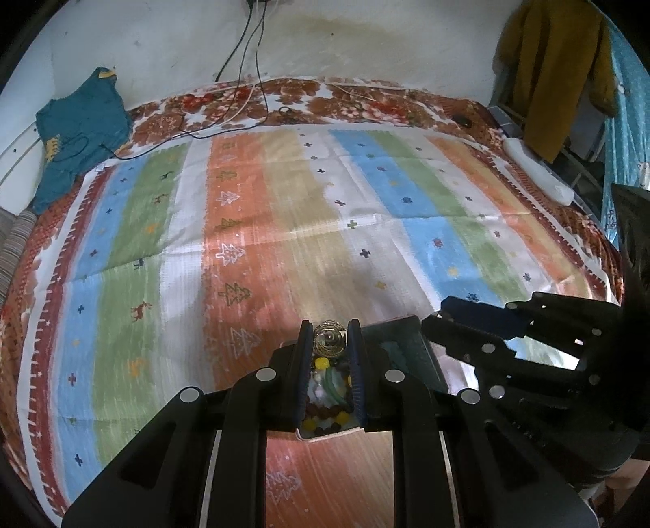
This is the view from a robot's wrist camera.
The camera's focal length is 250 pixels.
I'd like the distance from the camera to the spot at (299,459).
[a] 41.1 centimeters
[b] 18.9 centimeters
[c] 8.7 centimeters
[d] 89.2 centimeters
[b]
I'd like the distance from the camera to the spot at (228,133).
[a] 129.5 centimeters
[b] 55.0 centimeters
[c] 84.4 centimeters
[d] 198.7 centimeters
[b]
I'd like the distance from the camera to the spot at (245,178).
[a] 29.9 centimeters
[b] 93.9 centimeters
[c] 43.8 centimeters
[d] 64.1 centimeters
[c]
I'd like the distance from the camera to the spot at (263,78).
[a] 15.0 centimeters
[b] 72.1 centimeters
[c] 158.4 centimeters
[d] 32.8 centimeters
[b]
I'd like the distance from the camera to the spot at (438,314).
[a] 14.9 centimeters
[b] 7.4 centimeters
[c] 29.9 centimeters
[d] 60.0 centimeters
[a]
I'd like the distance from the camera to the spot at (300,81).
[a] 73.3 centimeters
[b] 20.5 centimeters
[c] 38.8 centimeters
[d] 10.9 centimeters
[a]
